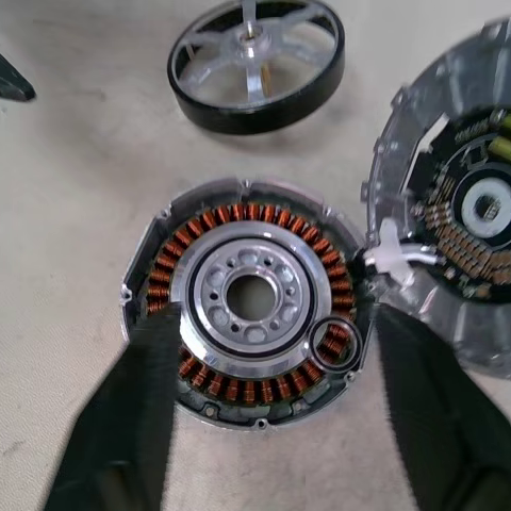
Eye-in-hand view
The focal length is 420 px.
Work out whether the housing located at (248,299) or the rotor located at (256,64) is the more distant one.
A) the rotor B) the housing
A) the rotor
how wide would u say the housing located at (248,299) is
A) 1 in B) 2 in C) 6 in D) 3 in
D) 3 in
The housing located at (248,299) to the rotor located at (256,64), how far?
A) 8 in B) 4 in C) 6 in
B) 4 in
